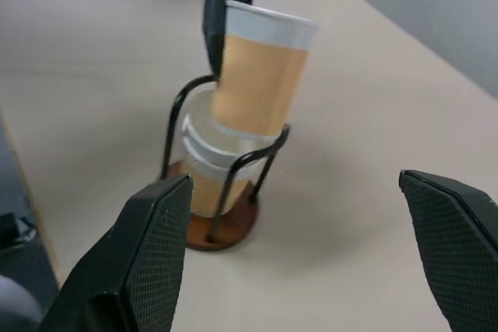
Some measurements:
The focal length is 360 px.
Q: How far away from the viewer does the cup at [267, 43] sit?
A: The cup at [267, 43] sits about 21.7 cm away.
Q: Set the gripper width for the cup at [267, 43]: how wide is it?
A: I'd estimate 5.2 cm.
